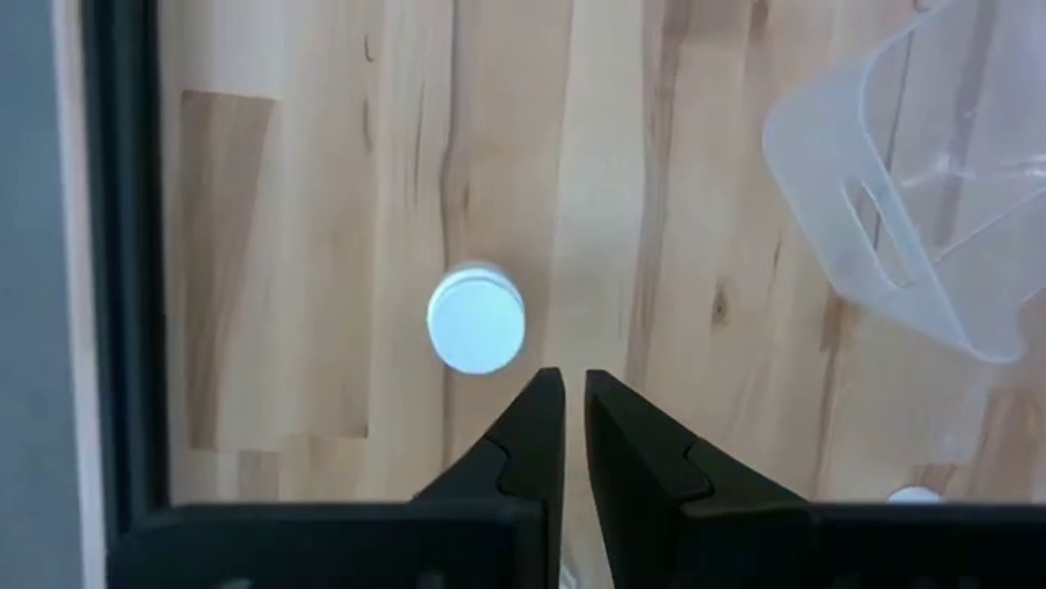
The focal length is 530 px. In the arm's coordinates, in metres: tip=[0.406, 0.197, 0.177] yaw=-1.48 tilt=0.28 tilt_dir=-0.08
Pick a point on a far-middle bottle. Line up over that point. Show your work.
Far-middle bottle: pixel (476, 321)
Where the gripper would land: (533, 312)
Error right in the image ≈ -0.025 m
Error up in the image ≈ 0.004 m
Image right, in the arm's axes = (cos(yaw), sin(yaw)) = (cos(-1.48), sin(-1.48)) = (0.091, -0.996)
Image up, in the arm's axes = (-sin(yaw), cos(yaw)) = (0.996, 0.091)
Move = error right · image right + error up · image up = -0.025 · (0.091, -0.996) + 0.004 · (0.996, 0.091) = (0.002, 0.025) m
Target = tip + move = (0.406, 0.197) + (0.002, 0.025) = (0.408, 0.222) m
Distance to move = √(0.002² + 0.025²) = 0.025 m
Lined up before the move (within 0.02 m)? 0.025 ≥ 0.02, so no
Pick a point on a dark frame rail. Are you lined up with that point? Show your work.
Dark frame rail: pixel (113, 246)
Where the gripper would land: (533, 312)
Error right in the image ≈ -0.192 m
Error up in the image ≈ 0.035 m
Image right, in the arm's axes = (cos(yaw), sin(yaw)) = (cos(-1.48), sin(-1.48)) = (0.091, -0.996)
Image up, in the arm's axes = (-sin(yaw), cos(yaw)) = (0.996, 0.091)
Move = error right · image right + error up · image up = -0.192 · (0.091, -0.996) + 0.035 · (0.996, 0.091) = (0.017, 0.194) m
Target = tip + move = (0.406, 0.197) + (0.017, 0.194) = (0.423, 0.391) m
Distance to move = √(0.017² + 0.194²) = 0.195 m
Lined up (within 0.02 m)? 0.195 ≥ 0.02, so no
